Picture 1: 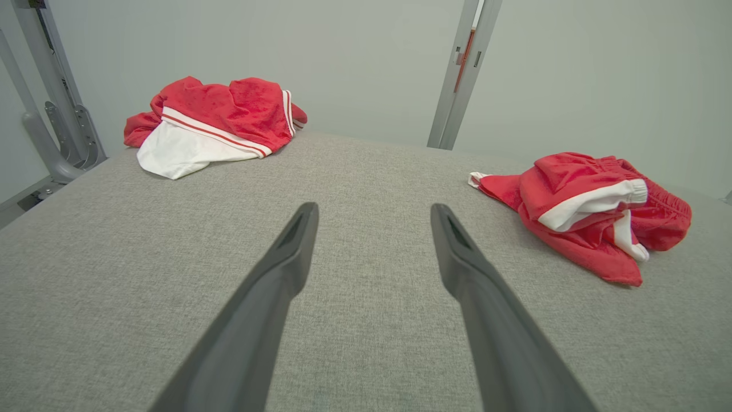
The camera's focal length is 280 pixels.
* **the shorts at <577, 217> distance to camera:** 0.25 meters
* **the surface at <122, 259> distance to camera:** 0.21 meters
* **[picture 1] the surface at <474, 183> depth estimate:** 0.35 meters
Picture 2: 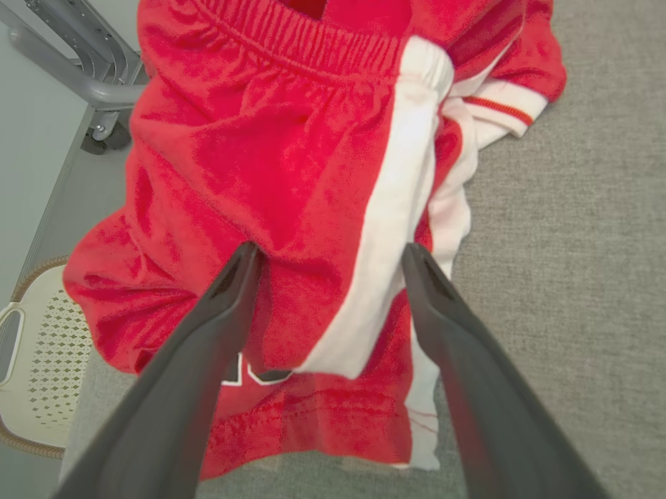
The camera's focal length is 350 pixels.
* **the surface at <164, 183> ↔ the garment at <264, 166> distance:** 0.04 meters
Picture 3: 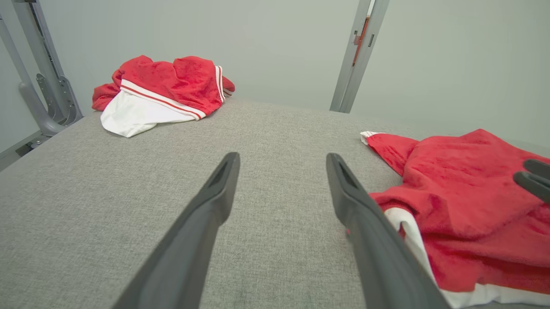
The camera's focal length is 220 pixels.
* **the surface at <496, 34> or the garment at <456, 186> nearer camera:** The garment at <456, 186>
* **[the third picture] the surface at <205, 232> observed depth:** 0.07 meters
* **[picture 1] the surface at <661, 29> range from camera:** 0.60 meters
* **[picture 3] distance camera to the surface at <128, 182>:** 0.23 meters
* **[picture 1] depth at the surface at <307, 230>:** 0.09 meters
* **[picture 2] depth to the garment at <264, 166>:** 0.11 meters
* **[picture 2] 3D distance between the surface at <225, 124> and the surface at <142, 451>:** 0.09 meters
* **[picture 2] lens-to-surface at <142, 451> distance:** 0.05 meters
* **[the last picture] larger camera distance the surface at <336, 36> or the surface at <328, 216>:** The surface at <336, 36>
